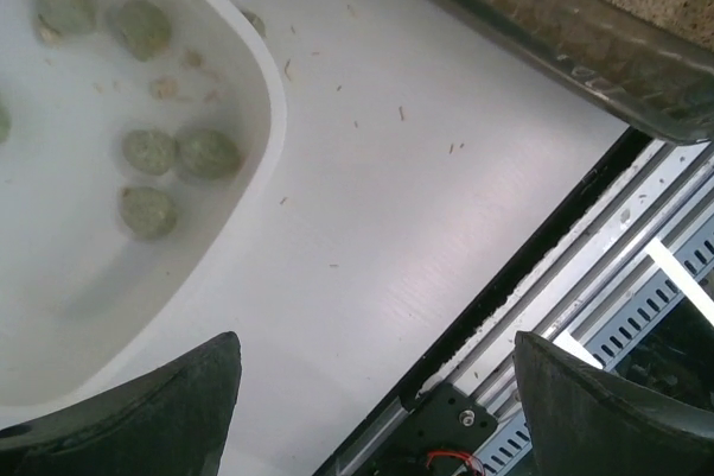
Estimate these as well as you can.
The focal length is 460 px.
For alignment with the white tray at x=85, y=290, what lateral step should the arm take? (Unit: millimetres) No need to be exact.
=> 211 to the left
How far ahead of the fingertips is the white tray, measured along the gripper's pointing direction? (Unit: millimetres) No need to be exact. Digits only.
=> 129
